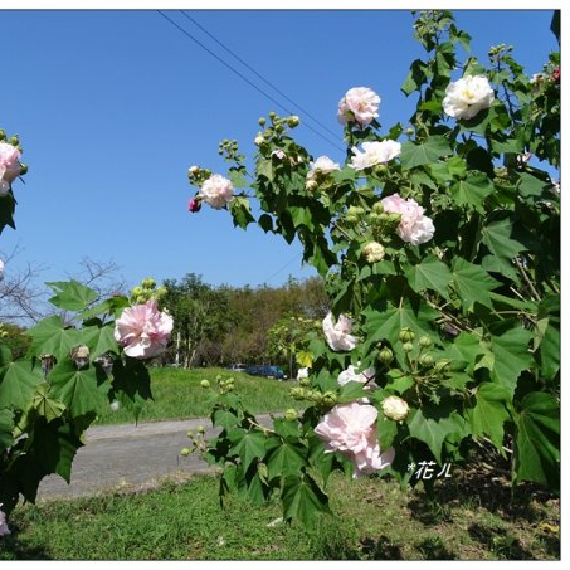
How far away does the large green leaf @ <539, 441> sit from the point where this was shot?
4.5 ft

